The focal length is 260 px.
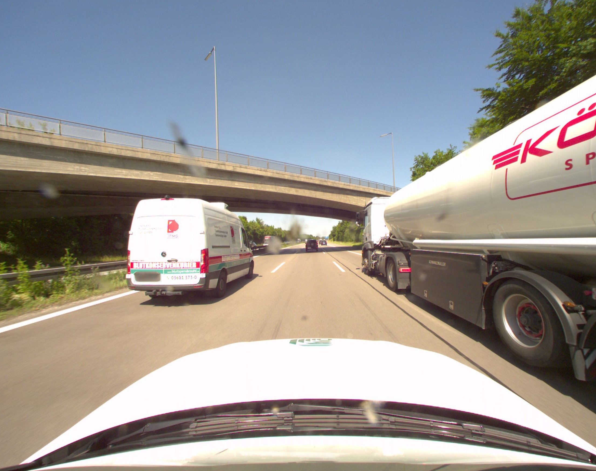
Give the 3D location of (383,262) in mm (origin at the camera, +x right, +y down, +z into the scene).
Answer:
(3034, 966, 9167)

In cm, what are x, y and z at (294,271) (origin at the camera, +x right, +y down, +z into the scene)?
(-15, 178, 1317)

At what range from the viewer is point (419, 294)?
6.45 metres

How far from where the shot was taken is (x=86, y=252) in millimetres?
35834

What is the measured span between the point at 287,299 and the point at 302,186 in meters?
22.6

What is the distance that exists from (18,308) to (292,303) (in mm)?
6338

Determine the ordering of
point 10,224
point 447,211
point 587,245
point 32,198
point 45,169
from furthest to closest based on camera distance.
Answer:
1. point 10,224
2. point 32,198
3. point 45,169
4. point 447,211
5. point 587,245

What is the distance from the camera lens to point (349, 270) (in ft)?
42.4

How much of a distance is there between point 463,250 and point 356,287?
4.23 metres

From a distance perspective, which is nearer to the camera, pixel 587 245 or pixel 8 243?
pixel 587 245

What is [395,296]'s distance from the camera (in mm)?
6912

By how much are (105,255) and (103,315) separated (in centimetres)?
3890

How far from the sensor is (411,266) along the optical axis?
6.26 metres

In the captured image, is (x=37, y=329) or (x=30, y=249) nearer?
(x=37, y=329)

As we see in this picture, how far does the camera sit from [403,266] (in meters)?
6.87

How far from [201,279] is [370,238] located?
23.7 feet

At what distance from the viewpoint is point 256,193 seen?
2668 cm

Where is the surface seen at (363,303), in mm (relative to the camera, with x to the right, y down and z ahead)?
(1579, 1600, 6195)

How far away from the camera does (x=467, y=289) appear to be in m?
3.96

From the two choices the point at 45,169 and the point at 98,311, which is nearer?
the point at 98,311

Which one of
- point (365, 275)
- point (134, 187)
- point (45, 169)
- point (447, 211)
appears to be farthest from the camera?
point (134, 187)

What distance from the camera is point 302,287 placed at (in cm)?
852

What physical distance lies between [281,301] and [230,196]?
22771 millimetres
